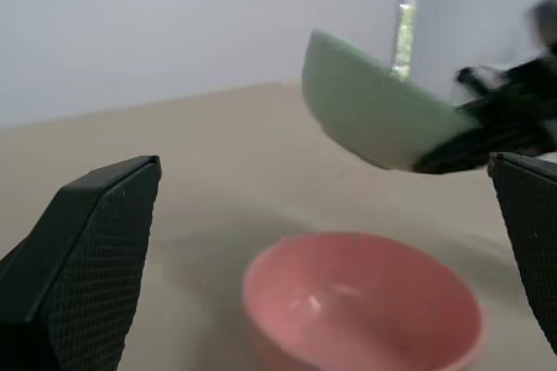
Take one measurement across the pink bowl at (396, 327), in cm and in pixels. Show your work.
True size ≈ 12.2 cm
Edge pixels: (251, 327), (483, 327)
Apparent size = 483 - 251 = 232 px
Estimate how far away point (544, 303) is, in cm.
8.1
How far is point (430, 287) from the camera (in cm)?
30.1
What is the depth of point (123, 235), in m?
0.079
